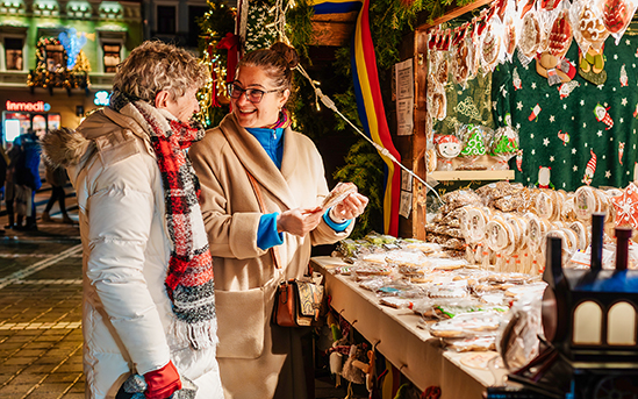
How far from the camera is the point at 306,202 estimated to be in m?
2.92

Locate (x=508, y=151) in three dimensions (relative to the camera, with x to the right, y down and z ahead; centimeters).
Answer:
(147, -37, 455)

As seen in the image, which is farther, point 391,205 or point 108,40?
point 108,40

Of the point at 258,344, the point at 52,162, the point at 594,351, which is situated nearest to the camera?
the point at 594,351

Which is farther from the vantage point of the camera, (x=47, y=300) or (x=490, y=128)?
(x=47, y=300)

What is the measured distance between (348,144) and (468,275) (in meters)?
2.00

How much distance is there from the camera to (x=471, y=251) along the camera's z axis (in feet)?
11.3

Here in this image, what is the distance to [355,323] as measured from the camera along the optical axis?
302 cm

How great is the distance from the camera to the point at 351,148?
14.9 feet

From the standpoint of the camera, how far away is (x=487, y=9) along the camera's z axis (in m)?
3.52

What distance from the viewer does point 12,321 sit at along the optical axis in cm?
639

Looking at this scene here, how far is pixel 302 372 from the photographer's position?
9.42 feet

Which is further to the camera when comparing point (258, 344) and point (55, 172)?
point (55, 172)

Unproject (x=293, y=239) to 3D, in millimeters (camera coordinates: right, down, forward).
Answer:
(-115, 186, 2877)

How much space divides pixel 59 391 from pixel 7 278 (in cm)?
437

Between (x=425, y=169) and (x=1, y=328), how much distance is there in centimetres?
448

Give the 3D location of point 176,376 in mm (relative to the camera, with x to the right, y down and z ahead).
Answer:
(-468, 586, 2067)

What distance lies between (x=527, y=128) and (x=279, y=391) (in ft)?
11.1

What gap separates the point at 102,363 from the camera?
6.89 ft

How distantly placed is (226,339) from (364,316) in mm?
652

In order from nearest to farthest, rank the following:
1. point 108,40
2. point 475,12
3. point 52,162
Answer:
point 52,162
point 475,12
point 108,40

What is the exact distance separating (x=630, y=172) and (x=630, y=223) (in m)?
1.98

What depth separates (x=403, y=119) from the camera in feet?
14.1
